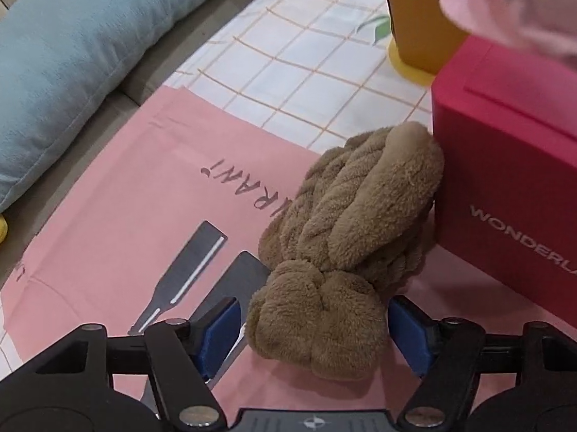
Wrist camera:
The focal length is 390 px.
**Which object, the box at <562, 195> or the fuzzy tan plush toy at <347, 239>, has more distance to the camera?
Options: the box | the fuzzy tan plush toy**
the fuzzy tan plush toy

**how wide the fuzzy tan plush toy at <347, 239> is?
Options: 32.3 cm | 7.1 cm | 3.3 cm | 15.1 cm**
7.1 cm

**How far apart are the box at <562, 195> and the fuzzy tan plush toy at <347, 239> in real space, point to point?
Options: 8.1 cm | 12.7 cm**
8.1 cm

